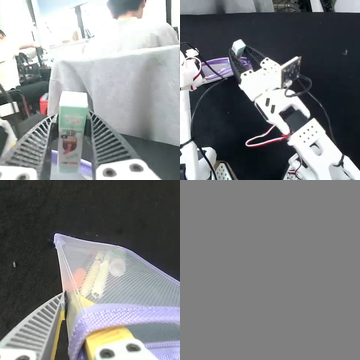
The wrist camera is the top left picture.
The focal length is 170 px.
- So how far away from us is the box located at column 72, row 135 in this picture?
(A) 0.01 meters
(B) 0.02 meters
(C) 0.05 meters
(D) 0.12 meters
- D
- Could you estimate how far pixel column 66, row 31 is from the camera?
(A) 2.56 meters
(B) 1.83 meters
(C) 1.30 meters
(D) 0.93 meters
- A
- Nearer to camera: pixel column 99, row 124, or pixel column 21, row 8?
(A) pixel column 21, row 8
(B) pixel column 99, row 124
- B
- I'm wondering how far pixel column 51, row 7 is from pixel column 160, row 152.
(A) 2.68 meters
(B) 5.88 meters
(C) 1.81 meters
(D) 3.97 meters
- A
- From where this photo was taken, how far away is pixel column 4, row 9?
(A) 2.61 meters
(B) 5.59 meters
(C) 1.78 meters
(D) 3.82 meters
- A
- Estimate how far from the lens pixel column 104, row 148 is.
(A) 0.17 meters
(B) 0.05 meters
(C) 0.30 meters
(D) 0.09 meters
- D
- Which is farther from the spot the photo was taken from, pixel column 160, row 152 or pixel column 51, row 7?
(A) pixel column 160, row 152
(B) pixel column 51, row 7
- B
